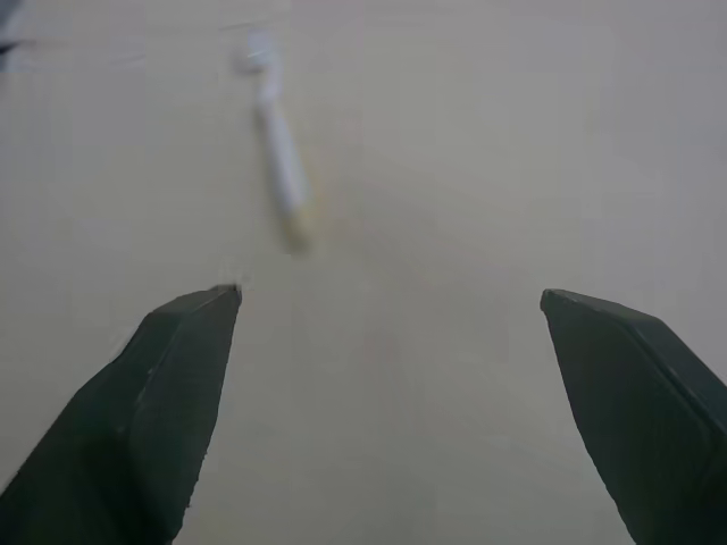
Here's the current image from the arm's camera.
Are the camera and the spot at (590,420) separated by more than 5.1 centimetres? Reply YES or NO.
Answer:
YES
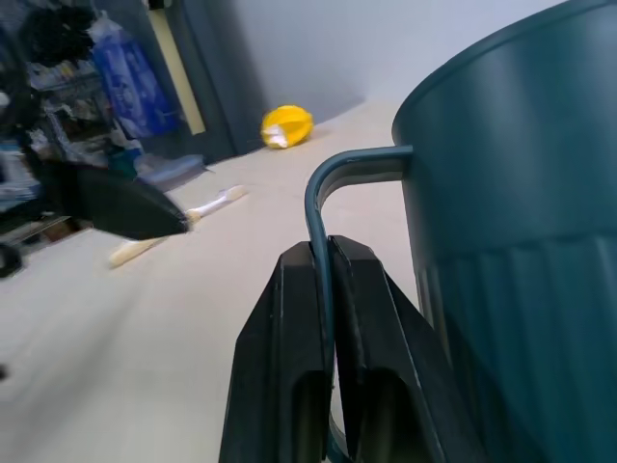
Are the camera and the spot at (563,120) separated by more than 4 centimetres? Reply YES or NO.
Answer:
YES
